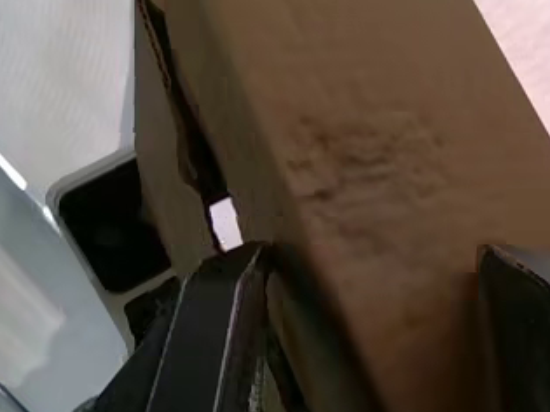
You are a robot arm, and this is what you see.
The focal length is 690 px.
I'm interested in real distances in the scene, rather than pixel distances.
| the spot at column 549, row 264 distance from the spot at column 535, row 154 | 46 mm |
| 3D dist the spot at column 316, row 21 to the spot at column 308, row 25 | 2 mm |
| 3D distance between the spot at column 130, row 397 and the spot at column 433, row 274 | 48 mm |
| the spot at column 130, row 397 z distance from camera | 67 mm |
